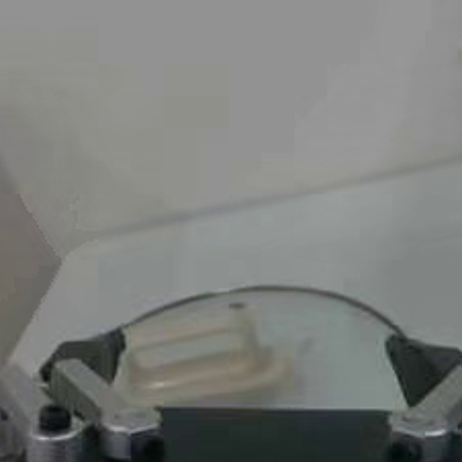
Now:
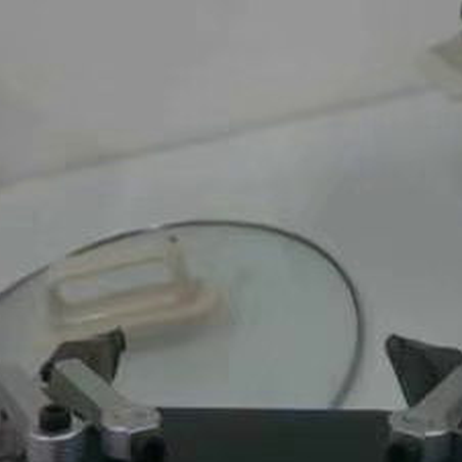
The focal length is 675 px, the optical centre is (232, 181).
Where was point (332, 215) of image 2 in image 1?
[396, 283]
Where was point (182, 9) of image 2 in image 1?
[247, 78]
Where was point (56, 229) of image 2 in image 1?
[126, 291]
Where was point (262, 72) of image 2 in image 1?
[323, 137]
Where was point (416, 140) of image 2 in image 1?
out of view
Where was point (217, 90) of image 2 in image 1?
[280, 155]
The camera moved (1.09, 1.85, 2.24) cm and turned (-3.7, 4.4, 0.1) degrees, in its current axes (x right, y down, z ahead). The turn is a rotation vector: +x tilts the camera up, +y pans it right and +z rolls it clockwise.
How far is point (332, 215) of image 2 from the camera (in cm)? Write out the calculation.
In image 1: (396, 283)
Lens distortion: small
Corrected for the turn = (396, 283) rotated by (3.7, -4.4, -0.1) degrees = (341, 237)
Shift in y = 237 − 215 = 22 px
Pixels from centre = 237 − 181 = 56 px
Depth = (focal length × move down − pixels from centre × move ahead) / shift = (675 × 1.85 − 56 × 2.24) / 22 = (1248.75 − 125.44) / 22 = 1123.31 / 22 = 51.1 cm
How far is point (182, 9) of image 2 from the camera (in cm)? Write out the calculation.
In image 1: (247, 78)
Lens distortion: small
Corrected for the turn = (247, 78) rotated by (3.7, -4.4, -0.1) degrees = (195, 33)
Shift in y = 33 − 9 = 24 px
Pixels from centre = 33 − 181 = -148 px
Depth = (focal length × move down − pixels from centre × move ahead) / shift = (675 × 1.85 − (-148) × 2.24) / 24 = (1248.75 − (-331.52)) / 24 = 1580.27 / 24 = 65.8 cm
